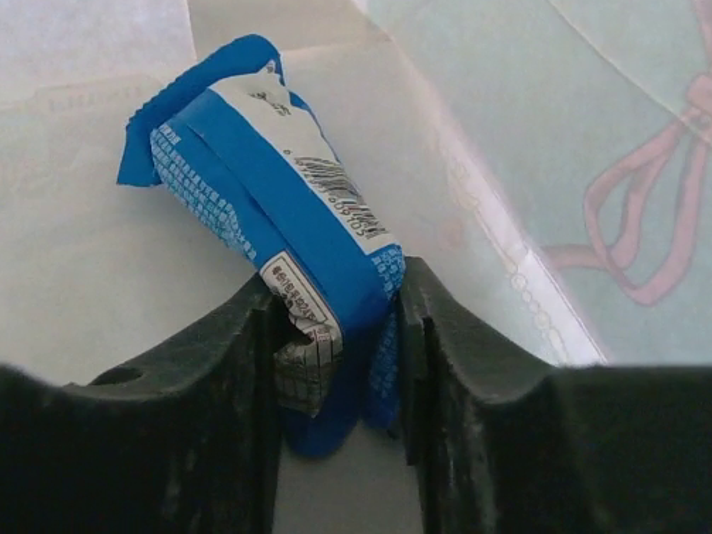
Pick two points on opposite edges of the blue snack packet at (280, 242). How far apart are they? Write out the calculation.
Real size ≈ 9.9 cm
Edge pixels: (174, 80), (395, 418)
Apparent size = sqrt((395 - 174)^2 + (418 - 80)^2) = 404 px
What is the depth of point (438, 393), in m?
0.061
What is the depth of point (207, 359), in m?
0.081
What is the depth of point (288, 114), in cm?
13.9
